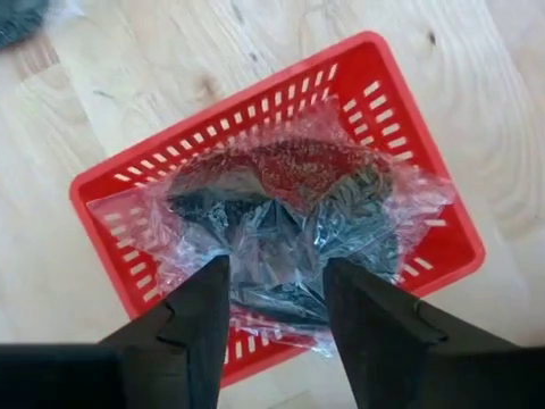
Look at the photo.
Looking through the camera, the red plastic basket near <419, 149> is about 16.3 cm away.
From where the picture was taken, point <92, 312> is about 21.8 cm away.
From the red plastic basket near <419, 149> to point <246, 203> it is 7.8 cm.
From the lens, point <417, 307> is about 7.4 cm away.
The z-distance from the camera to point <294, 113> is 20.4 cm.
